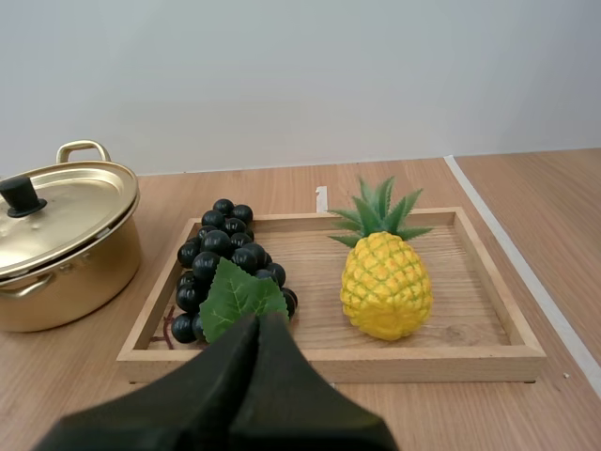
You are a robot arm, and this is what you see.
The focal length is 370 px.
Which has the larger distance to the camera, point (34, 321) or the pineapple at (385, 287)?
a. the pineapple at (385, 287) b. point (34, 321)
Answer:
b
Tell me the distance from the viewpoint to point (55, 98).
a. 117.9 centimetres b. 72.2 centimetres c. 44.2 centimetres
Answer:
c
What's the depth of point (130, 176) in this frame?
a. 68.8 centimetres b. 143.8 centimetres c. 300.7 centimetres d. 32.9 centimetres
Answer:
d
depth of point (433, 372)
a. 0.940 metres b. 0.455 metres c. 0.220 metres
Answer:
c
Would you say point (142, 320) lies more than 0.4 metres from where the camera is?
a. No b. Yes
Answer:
a
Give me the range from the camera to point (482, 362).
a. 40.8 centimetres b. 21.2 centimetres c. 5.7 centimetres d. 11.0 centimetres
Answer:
b
